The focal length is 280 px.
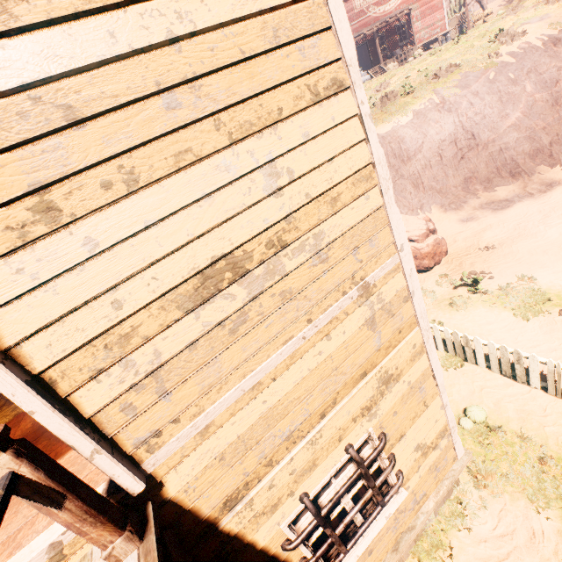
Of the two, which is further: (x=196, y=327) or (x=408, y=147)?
(x=408, y=147)

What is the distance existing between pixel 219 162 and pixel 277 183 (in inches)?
18.5

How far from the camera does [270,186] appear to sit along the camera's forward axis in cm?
217

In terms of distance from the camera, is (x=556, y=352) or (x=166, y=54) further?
(x=556, y=352)

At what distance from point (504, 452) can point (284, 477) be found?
5044 millimetres

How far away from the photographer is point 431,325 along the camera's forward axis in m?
7.49

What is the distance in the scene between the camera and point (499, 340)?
23.8 ft

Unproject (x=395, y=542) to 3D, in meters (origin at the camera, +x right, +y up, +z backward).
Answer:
(1.70, -3.87, -4.16)

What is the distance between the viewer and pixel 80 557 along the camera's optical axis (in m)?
1.98

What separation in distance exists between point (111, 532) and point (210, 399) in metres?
0.93

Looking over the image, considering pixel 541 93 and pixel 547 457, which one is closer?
pixel 547 457

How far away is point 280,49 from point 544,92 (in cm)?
1827

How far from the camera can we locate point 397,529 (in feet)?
13.5

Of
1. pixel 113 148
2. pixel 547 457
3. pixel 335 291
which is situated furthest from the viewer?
pixel 547 457

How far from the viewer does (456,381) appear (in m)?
6.84

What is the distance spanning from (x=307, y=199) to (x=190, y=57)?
4.01 feet

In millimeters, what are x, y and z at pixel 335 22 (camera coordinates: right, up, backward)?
(416, 1992, -2164)

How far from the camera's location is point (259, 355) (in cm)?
241

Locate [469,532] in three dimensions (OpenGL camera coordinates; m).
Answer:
(3.08, -4.11, -4.59)

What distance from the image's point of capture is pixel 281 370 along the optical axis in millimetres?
2543

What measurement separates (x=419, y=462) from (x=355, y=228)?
12.0ft

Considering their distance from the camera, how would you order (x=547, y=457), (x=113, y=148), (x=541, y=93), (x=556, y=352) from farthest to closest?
(x=541, y=93) → (x=556, y=352) → (x=547, y=457) → (x=113, y=148)

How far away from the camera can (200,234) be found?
198cm
